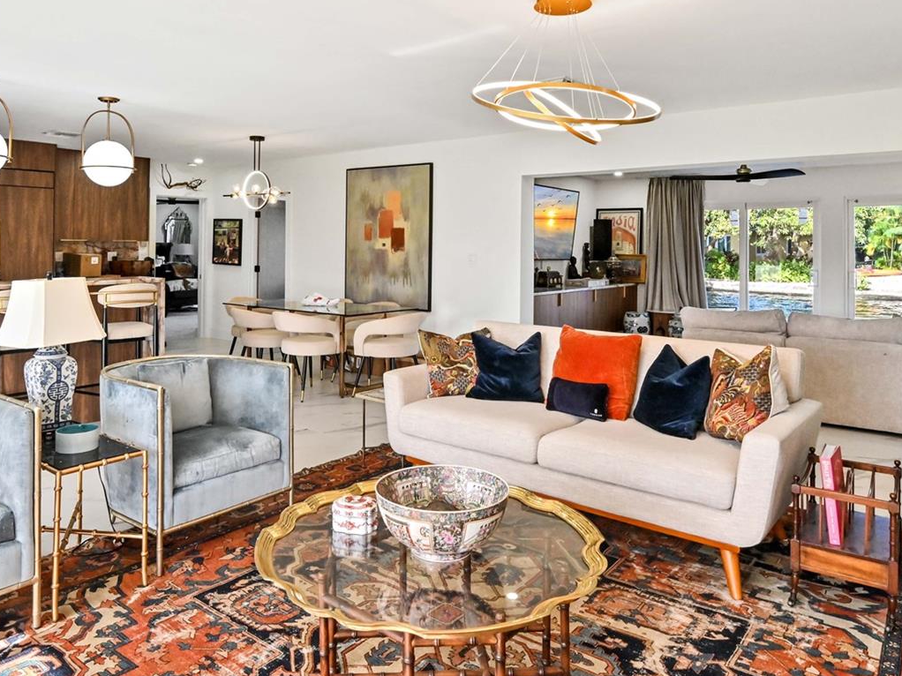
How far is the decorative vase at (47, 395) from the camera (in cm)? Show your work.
Edge pixels: (50, 346), (50, 434)
Actual span ≈ 37.2 cm
Apparent span = 434 - 346 = 88 px
Focal length ≈ 700 px
Depth = focal length · actual span / apparent span = 700 · 37.2 / 88 = 295.9 cm
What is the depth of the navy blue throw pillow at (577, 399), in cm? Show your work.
Edge pixels: (546, 395), (607, 403)
Actual span ≈ 32.7 cm
Apparent span = √((607 - 546)² + (403 - 395)²) = 62 px
Depth = focal length · actual span / apparent span = 700 · 32.7 / 62 = 369.2 cm
